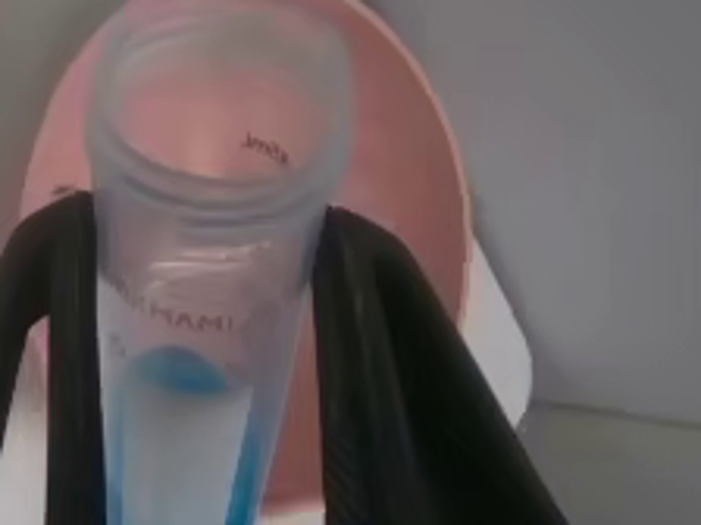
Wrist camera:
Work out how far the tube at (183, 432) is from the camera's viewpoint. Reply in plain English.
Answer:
Depth: 13.8 cm.
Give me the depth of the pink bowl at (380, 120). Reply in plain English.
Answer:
Somewhere near 32.5 cm.
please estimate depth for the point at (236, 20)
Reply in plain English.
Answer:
Estimated at 12.6 cm.
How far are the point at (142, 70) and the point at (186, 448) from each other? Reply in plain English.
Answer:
I'd say 5.2 cm.
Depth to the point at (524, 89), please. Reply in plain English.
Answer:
Somewhere near 38.2 cm.
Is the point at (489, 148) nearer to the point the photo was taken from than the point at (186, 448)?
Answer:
No.
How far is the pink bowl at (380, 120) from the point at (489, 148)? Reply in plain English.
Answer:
Straight line: 9.4 cm.
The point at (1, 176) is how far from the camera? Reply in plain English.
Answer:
29.8 cm or so.
